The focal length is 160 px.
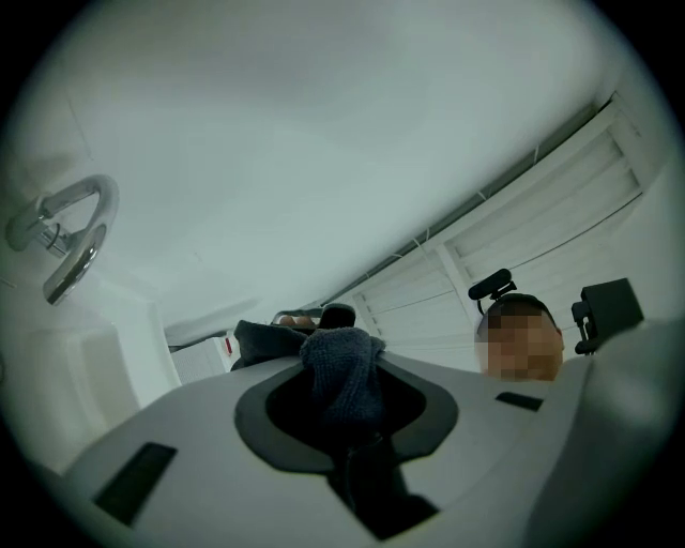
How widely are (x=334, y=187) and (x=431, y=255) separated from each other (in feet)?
5.83

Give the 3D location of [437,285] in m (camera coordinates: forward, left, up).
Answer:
(1.874, -1.199, -0.146)

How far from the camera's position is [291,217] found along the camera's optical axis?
1.561 ft

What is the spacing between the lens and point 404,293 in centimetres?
237.2

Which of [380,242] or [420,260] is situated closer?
[380,242]

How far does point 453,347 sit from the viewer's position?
1.84 meters

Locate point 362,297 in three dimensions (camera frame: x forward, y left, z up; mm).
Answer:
(3327, -409, -488)

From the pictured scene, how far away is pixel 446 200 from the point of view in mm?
998

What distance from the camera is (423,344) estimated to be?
2293 mm

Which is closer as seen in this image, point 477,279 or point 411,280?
point 477,279

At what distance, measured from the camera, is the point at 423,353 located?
233.0cm

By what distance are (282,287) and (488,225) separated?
194.0cm

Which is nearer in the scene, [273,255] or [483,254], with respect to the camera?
[273,255]

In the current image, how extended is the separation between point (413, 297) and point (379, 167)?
2136 millimetres

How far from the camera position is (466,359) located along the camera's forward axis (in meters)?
1.70

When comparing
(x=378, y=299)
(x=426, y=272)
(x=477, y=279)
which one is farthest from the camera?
(x=378, y=299)

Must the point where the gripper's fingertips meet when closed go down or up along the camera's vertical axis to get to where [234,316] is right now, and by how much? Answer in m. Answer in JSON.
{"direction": "down", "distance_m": 0.333}

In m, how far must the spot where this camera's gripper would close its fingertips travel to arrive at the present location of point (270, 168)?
0.35

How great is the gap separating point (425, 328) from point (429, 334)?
0.12 m

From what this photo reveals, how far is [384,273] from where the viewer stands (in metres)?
2.29

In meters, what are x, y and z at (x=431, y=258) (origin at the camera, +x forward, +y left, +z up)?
(1.833, -1.096, 0.188)

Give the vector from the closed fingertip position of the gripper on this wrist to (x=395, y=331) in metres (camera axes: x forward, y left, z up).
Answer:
(2.665, -0.955, -1.000)

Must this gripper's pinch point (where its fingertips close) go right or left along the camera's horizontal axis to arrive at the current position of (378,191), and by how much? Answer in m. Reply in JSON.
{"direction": "right", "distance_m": 0.125}

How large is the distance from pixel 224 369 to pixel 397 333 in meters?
2.68

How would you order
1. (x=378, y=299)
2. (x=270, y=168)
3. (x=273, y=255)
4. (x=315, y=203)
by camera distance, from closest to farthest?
(x=270, y=168) < (x=315, y=203) < (x=273, y=255) < (x=378, y=299)

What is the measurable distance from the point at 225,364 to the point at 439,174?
1472 mm

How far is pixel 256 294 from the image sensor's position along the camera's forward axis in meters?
1.04
